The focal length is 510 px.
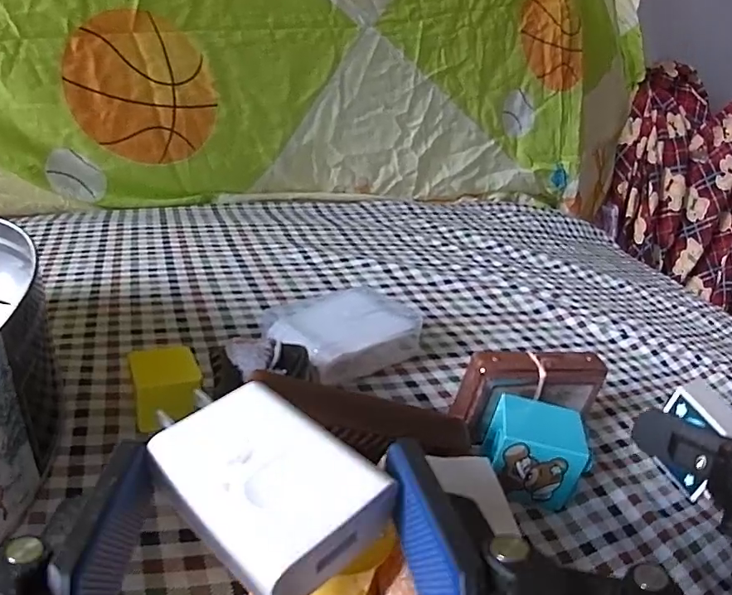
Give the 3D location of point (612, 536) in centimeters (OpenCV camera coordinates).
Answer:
(10.9, 9.6, 17.9)

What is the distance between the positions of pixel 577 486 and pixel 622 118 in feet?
2.647

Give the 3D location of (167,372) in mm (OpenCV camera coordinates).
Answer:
(-82, 31, 198)

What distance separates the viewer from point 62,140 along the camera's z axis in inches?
16.03

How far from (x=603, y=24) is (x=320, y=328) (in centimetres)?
76.8

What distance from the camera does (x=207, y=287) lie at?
0.338 meters

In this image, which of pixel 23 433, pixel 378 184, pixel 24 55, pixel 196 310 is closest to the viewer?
pixel 23 433

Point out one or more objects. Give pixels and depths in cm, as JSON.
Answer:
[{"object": "white charger", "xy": [272, 492], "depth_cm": 9.7}]

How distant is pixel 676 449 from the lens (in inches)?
6.64

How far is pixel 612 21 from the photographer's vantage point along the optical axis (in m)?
0.702

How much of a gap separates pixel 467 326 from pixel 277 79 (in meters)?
0.321

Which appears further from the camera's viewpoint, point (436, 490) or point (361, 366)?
point (361, 366)

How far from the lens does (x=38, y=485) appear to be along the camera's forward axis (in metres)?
0.148

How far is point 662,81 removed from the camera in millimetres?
793

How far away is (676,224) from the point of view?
2.564ft

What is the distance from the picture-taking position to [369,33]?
509mm

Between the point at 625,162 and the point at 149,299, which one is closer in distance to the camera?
the point at 149,299

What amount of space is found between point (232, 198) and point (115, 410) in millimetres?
365
